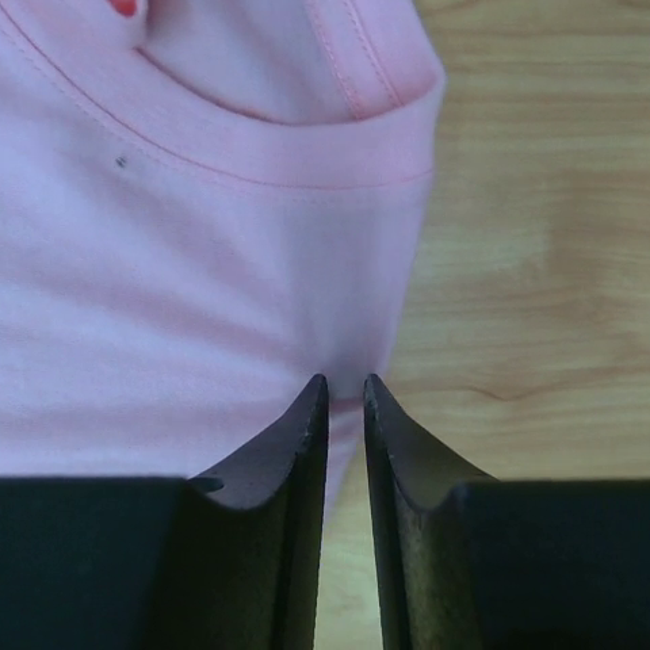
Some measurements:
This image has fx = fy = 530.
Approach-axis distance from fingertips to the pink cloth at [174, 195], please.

approx. 2.7 cm

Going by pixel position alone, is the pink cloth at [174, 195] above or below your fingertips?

above

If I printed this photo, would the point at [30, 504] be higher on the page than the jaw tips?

no

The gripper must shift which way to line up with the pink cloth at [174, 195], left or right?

left

